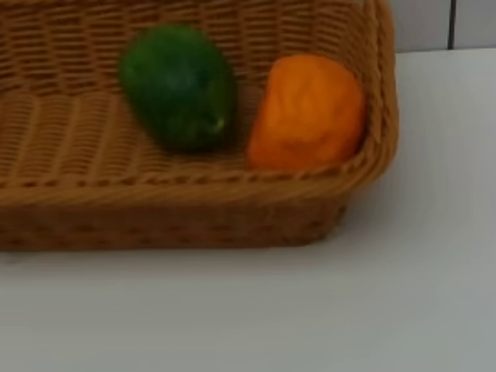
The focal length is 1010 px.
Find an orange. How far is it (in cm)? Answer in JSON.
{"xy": [313, 110], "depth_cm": 50.8}
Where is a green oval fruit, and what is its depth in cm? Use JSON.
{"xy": [179, 82], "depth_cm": 56.1}
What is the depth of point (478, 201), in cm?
57.3
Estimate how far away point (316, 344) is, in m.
0.509
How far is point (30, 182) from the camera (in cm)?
51.2
